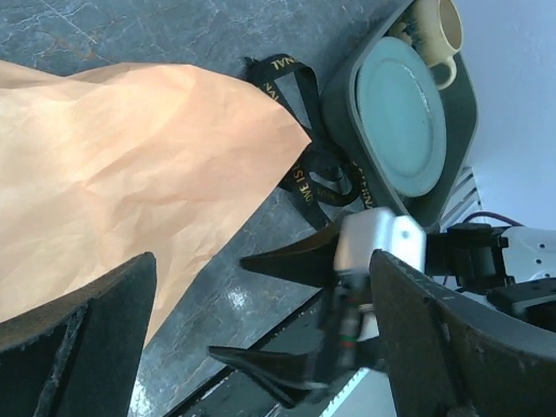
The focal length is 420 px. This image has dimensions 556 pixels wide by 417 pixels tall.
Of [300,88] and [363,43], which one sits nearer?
[300,88]

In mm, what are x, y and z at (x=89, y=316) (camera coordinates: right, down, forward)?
(-42, 24, 92)

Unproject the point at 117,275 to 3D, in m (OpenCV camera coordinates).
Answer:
(-0.045, 0.019, 0.117)

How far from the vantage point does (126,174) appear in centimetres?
26.7

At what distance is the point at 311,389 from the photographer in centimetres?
25.1

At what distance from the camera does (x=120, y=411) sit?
11.1cm

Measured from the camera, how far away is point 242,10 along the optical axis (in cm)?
45.6

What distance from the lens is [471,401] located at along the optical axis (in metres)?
0.08

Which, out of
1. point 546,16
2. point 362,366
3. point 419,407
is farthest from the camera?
point 546,16

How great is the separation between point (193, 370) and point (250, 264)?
4.20 inches

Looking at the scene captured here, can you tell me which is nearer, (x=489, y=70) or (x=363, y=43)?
(x=363, y=43)

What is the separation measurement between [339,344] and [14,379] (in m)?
0.21

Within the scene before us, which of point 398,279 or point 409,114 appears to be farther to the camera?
point 409,114

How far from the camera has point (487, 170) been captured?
2.737ft

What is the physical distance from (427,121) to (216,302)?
1.448ft

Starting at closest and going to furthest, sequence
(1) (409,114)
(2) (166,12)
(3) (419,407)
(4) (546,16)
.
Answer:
(3) (419,407)
(2) (166,12)
(1) (409,114)
(4) (546,16)

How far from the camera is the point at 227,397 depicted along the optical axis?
393 mm

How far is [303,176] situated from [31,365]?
40.0 centimetres

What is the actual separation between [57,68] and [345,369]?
296 millimetres

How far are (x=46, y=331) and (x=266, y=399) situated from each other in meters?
0.39

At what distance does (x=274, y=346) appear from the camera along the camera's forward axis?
440mm

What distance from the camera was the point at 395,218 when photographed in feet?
0.78

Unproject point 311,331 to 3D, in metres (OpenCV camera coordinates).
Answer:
(0.038, 0.140, 0.481)
